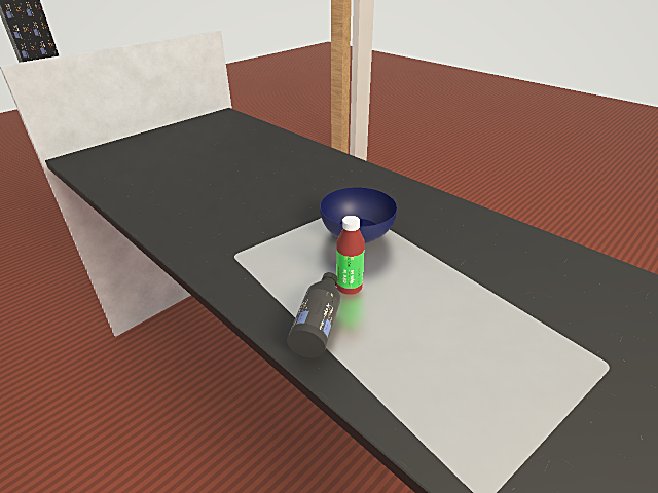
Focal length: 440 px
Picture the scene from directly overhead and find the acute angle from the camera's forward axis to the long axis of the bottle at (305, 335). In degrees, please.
14
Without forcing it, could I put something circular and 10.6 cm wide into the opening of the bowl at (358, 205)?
Yes
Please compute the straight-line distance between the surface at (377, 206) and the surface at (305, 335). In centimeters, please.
44.9
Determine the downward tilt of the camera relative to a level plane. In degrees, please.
36
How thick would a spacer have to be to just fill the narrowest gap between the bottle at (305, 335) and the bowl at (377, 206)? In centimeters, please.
12.7
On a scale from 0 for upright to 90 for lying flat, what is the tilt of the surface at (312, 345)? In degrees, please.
0
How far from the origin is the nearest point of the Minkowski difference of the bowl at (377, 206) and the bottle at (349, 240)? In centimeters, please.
7.7
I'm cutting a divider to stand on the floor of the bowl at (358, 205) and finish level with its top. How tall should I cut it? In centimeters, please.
6.6
